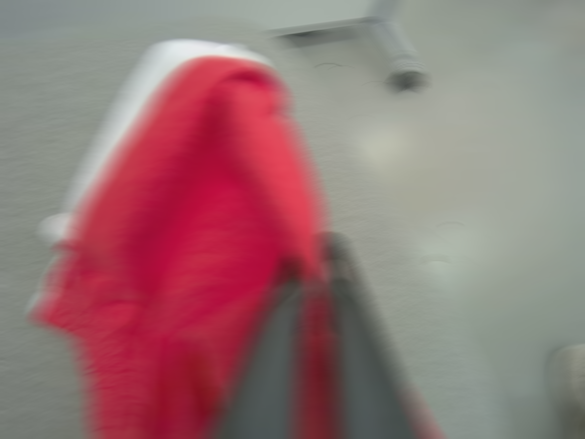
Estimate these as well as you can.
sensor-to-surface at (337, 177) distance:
243 millimetres
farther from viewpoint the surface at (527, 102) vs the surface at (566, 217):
The surface at (527, 102)
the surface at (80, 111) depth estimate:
223 millimetres
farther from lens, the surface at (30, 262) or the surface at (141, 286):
The surface at (30, 262)
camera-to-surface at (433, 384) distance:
185 millimetres
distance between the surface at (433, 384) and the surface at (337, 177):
160 millimetres
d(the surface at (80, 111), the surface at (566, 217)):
1059 millimetres
